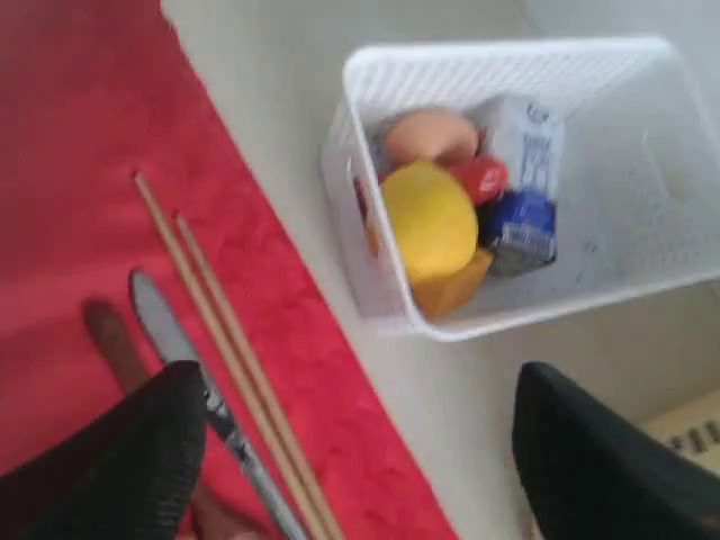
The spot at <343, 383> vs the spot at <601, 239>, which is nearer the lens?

the spot at <343, 383>

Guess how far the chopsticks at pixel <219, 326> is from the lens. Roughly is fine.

0.29 m

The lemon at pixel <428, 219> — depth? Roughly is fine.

0.26 m

